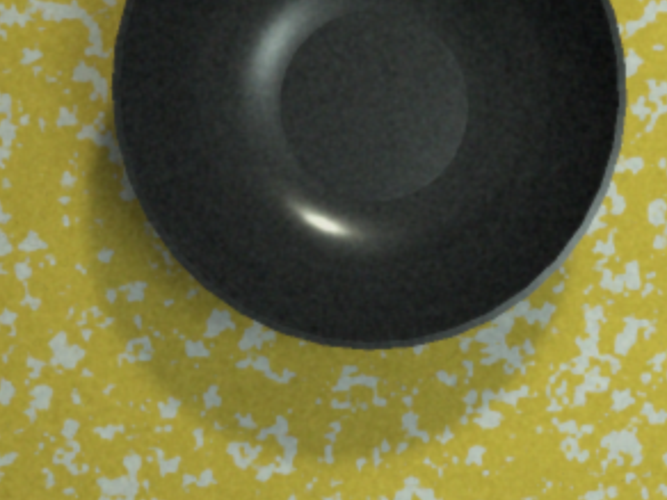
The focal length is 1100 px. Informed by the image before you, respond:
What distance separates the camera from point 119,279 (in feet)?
1.535

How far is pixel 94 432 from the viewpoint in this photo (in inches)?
18.58

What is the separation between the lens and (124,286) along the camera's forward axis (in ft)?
1.536

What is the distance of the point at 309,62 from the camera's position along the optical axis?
0.455 metres

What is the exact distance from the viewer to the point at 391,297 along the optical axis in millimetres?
435

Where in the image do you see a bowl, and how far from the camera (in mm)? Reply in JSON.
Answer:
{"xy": [368, 87], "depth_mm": 455}

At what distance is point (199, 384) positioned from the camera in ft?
1.537

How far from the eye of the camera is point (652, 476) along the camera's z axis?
0.461 metres

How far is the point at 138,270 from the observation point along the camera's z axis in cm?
46.7
